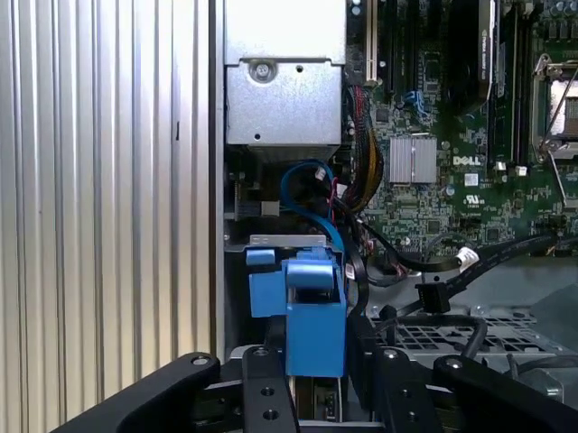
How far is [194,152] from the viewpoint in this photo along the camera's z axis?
358mm

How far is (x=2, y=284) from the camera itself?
0.364 m

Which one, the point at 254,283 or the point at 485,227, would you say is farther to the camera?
the point at 485,227

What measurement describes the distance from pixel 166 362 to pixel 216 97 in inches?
11.42

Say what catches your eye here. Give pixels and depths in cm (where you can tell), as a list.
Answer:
- perforated grey panel (452,333): 30.7 cm
- blue cable (285,189)

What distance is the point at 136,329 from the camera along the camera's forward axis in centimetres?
36.7

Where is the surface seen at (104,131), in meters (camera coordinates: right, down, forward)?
(-0.187, -0.090, 0.357)

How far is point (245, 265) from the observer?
0.211m

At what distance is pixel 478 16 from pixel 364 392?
0.917ft

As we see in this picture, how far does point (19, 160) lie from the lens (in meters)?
0.359

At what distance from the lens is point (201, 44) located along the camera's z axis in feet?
1.165

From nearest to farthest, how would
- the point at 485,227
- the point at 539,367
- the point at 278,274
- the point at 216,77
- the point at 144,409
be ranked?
the point at 144,409
the point at 216,77
the point at 278,274
the point at 539,367
the point at 485,227

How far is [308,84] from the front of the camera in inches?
7.58

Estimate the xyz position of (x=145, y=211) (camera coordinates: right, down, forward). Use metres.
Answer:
(-0.145, -0.009, 0.360)

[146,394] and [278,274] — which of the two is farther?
[278,274]

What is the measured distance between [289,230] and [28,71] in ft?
1.048

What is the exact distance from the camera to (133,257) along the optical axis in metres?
0.363

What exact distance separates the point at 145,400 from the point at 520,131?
37.3 cm
